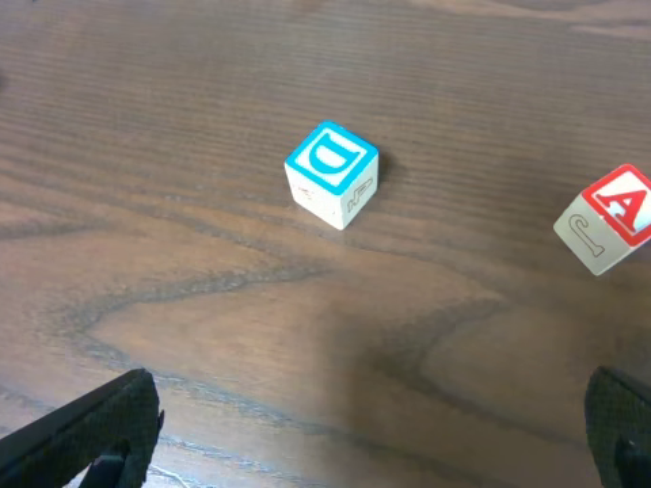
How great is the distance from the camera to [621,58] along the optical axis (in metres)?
0.230

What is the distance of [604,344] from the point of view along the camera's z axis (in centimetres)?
16.7

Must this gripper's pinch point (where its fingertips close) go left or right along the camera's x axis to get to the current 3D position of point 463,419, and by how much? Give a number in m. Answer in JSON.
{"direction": "right", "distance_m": 0.043}

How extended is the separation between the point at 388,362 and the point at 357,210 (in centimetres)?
6.9

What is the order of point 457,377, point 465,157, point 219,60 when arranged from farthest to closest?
point 219,60, point 465,157, point 457,377

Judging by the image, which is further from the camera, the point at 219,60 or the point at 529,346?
the point at 219,60

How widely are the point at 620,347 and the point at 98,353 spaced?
0.692ft

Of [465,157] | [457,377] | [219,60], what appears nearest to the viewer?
[457,377]

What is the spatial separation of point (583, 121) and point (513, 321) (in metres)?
0.118

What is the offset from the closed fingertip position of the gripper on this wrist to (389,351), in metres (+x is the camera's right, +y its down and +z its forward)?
(0.018, 0.009, 0.080)

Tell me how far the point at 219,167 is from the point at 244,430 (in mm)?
122

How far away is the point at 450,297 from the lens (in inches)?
7.15

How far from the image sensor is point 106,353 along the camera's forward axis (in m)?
0.186

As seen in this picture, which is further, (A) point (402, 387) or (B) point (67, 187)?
(B) point (67, 187)

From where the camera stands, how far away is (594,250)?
0.173 meters

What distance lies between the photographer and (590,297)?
0.176 m

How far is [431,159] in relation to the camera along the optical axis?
0.212 metres

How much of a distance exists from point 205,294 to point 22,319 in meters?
0.077

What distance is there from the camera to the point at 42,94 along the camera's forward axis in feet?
0.828

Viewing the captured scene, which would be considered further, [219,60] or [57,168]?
[219,60]

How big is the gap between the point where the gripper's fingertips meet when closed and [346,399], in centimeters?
7.9

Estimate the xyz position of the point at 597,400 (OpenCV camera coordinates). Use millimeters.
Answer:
(56, 32, 85)

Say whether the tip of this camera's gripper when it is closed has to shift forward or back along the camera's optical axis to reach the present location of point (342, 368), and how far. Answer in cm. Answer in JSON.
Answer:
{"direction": "forward", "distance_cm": 8.0}

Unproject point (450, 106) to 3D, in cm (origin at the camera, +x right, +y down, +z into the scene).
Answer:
(6.6, -7.2, 22.6)

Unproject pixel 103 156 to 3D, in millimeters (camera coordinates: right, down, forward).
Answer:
(-110, -44, 229)

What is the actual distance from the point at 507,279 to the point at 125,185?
0.184m

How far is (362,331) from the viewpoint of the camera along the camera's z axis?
179mm
